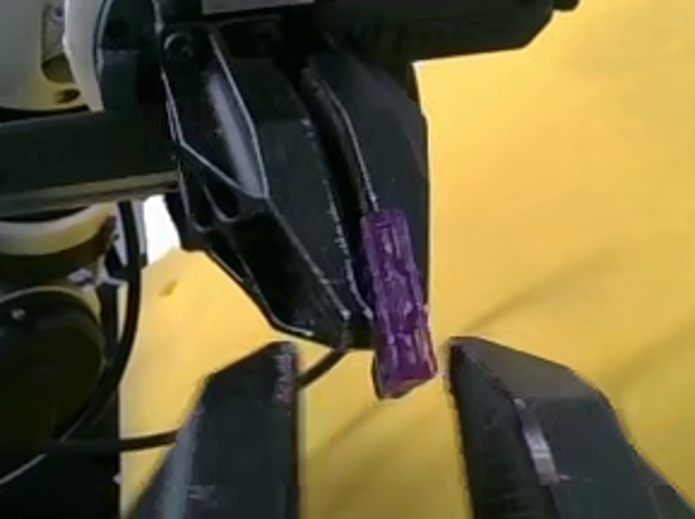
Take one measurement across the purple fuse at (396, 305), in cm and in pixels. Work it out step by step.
True span ≈ 2.1 cm
Opposite edges: (384, 206), (407, 392)
Span in pixels = √((407 − 384)² + (392 − 206)²) = 187 px
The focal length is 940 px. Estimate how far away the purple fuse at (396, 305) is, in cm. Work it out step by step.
Depth = focal length × true span / span in pixels = 940 × 2.1 / 187 = 10.6 cm
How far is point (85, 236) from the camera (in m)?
0.329
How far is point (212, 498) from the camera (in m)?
0.069
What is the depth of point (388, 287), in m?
0.101
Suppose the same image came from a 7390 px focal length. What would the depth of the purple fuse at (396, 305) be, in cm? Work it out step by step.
Depth = focal length × true span / span in pixels = 7390 × 2.1 / 187 = 83.0 cm
